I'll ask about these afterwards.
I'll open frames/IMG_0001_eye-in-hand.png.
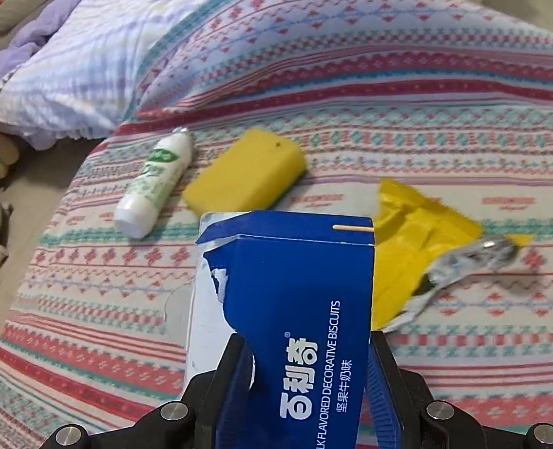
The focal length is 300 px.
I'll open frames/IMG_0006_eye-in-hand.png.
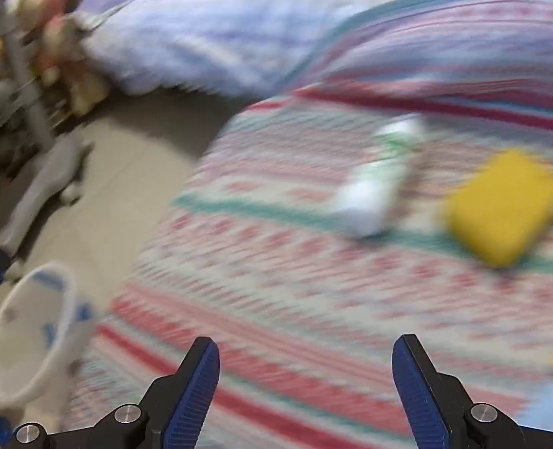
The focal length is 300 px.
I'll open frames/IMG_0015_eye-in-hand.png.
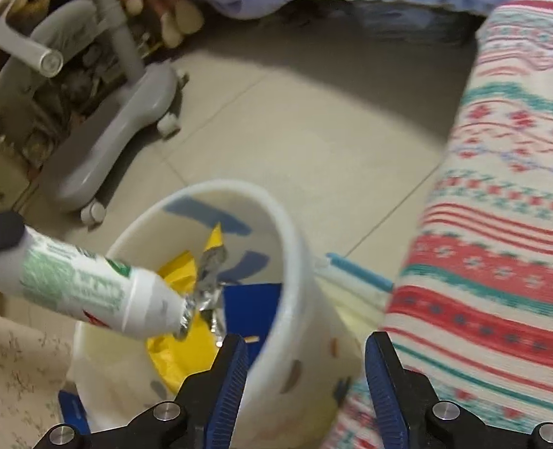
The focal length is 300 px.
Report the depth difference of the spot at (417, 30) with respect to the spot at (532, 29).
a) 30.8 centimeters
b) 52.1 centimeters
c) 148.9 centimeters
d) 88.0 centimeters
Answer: b
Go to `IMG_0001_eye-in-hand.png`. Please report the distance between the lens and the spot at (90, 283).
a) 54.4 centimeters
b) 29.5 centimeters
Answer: b
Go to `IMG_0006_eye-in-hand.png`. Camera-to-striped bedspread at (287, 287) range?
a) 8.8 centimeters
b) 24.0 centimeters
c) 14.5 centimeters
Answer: b
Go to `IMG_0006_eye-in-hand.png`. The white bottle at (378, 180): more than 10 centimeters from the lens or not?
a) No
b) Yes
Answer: b
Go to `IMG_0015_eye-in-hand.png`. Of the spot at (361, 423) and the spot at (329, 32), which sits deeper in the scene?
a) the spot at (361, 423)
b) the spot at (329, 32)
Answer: b
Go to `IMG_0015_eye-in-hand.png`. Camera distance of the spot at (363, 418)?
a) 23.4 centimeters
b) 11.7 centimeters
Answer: b
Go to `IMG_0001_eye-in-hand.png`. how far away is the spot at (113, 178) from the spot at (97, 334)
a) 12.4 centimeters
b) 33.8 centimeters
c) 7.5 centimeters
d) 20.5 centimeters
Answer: d
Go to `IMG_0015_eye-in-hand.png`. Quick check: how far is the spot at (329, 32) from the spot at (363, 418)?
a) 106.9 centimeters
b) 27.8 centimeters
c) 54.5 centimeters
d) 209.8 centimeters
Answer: a
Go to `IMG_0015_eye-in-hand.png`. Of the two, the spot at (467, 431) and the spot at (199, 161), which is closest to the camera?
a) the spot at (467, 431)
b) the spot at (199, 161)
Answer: a
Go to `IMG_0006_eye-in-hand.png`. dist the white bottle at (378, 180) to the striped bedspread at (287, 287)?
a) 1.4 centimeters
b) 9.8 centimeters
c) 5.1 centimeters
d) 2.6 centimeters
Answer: b
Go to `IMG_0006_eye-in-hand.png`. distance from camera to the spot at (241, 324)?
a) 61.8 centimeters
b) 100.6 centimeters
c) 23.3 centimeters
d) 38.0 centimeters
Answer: c
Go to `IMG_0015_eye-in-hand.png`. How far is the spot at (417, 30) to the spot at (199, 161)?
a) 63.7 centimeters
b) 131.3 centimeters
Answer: a
